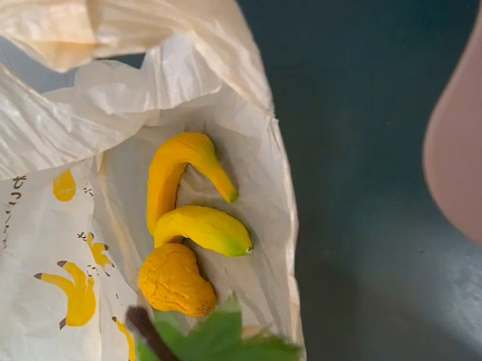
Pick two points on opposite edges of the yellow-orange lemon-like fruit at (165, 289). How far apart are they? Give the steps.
True span: about 6.2 cm
Edges: (147, 300), (200, 270)
Apparent span = sqrt((200 - 147)^2 + (300 - 270)^2) = 61 px
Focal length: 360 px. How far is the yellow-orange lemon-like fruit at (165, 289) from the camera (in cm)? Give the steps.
Depth = focal length * true span / apparent span = 360 * 6.2 / 61 = 36.6 cm
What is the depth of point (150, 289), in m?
0.363
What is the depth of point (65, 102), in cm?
13.1
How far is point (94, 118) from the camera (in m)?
0.134
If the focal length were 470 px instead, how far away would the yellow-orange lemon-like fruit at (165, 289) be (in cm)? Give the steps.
Depth = focal length * true span / apparent span = 470 * 6.2 / 61 = 47.8 cm
